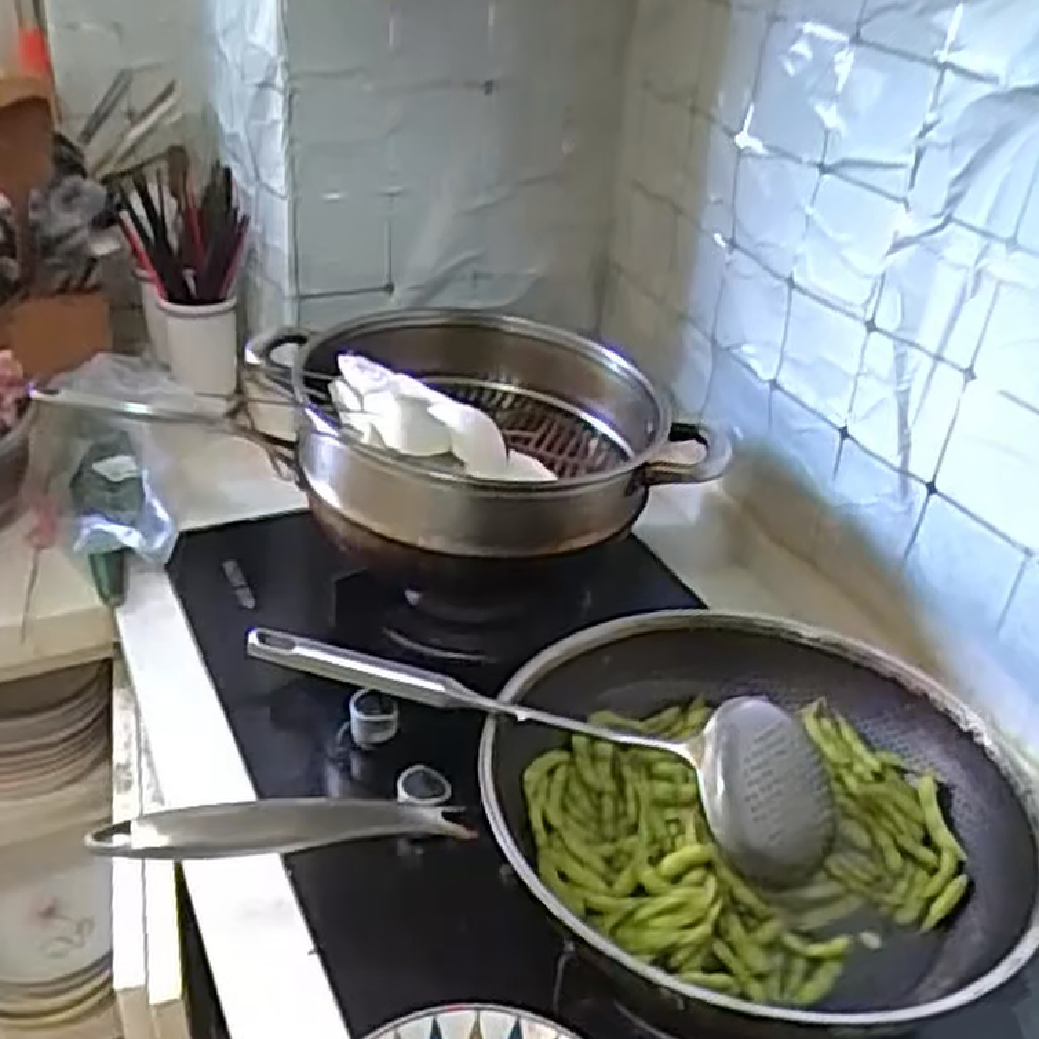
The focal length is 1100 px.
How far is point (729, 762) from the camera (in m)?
0.67
